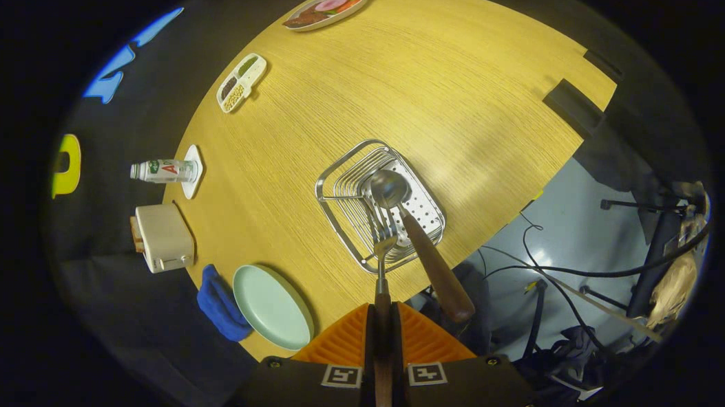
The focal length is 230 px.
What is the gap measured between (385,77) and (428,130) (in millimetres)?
121

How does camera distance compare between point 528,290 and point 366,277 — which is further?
point 528,290

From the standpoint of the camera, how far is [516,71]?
0.200 metres

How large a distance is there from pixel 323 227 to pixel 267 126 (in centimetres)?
24.8

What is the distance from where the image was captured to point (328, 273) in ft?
1.026

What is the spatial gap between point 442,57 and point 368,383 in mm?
385

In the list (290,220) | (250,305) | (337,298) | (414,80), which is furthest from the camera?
(250,305)

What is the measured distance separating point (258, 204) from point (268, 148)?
115mm

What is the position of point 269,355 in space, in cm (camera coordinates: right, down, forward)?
(-24.6, 42.1, 40.2)

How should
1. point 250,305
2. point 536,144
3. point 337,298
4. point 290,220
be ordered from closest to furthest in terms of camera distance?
point 536,144 < point 337,298 < point 290,220 < point 250,305

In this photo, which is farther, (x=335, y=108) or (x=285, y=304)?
(x=285, y=304)

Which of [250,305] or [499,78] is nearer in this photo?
[499,78]

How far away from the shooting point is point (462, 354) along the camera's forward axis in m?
0.069

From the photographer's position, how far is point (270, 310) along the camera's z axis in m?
0.367

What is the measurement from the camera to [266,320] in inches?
14.76

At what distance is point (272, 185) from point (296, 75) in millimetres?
246

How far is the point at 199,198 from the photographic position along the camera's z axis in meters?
0.493

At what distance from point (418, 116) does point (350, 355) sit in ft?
0.935

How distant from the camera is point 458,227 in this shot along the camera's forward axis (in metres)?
0.243

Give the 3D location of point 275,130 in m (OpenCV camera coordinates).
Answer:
(-0.158, -0.150, 0.366)

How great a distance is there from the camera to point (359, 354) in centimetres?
7.8

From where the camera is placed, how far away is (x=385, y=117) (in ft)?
0.918

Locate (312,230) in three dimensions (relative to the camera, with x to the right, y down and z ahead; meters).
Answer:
(-0.075, 0.045, 0.326)
